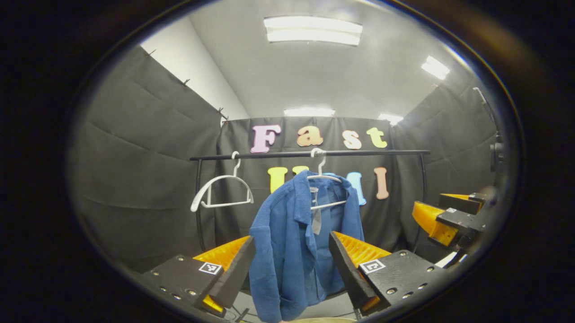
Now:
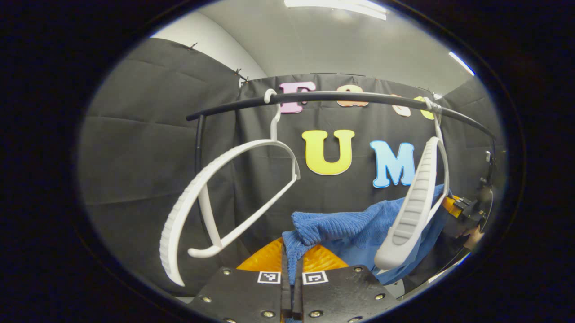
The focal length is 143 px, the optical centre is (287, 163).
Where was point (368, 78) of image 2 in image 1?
[326, 117]
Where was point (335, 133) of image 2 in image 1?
[293, 168]
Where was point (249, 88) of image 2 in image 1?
[229, 128]
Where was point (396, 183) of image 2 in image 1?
hidden
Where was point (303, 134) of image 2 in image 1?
[269, 170]
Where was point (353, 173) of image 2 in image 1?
hidden
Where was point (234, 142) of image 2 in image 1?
[215, 174]
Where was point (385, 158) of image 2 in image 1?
hidden
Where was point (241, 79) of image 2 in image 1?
[223, 118]
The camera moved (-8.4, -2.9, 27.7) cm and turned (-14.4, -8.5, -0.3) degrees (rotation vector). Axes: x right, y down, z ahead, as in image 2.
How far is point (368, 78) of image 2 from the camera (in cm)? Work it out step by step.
In image 1: (326, 117)
Lens distortion: too large to triangulate
Depth ≈ 86.0 cm
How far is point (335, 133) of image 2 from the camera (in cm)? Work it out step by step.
In image 1: (293, 168)
Lens distortion: too large to triangulate
Depth ≈ 84.4 cm
